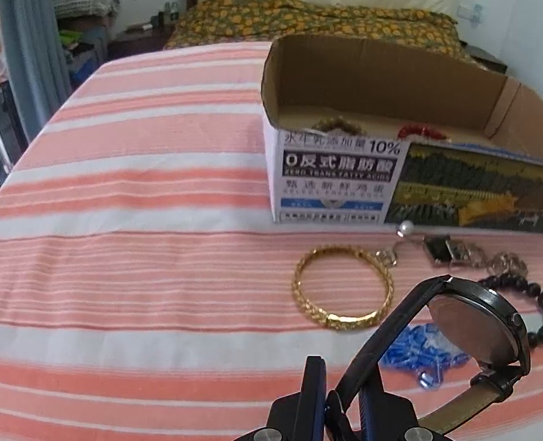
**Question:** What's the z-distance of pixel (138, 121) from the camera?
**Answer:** 0.400 m

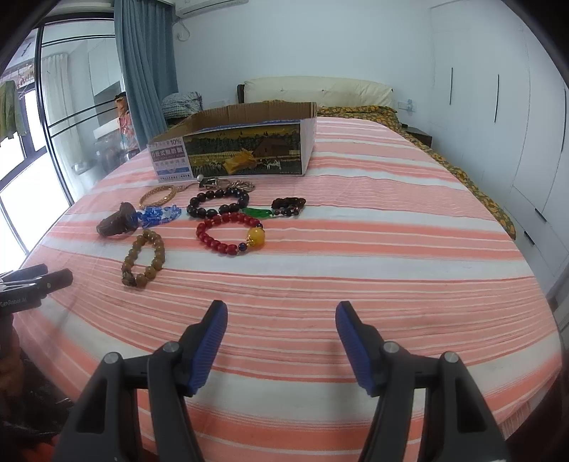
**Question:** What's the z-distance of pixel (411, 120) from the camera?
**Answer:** 2.032 m

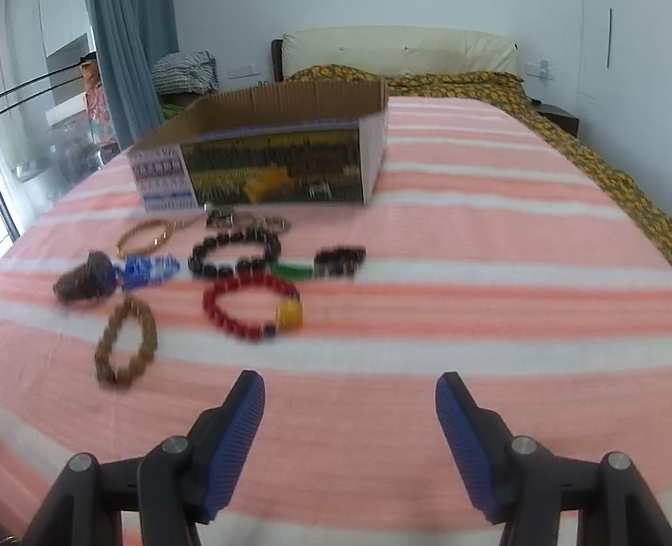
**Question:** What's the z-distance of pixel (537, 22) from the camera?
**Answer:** 1.748 m

